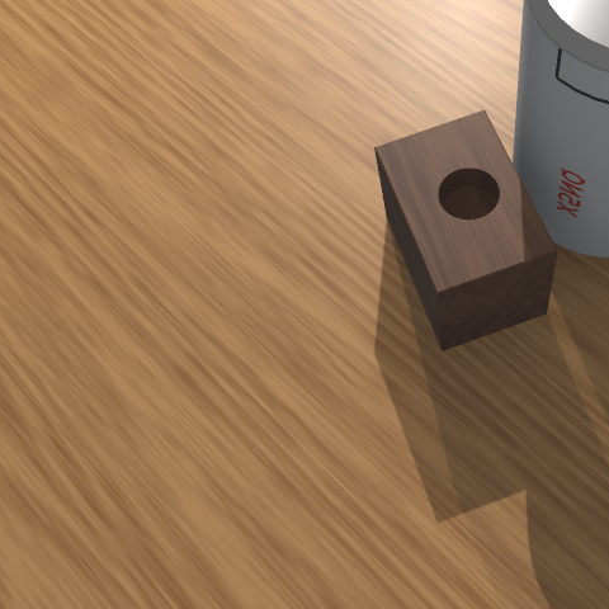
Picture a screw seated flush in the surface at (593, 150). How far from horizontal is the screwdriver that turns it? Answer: 0°
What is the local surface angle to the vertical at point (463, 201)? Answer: 90°
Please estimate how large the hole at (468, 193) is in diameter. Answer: 0.021 m
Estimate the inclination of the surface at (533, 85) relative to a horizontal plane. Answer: 90°
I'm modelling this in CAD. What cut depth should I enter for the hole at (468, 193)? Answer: 0.012 m
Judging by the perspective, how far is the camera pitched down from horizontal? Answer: 62°
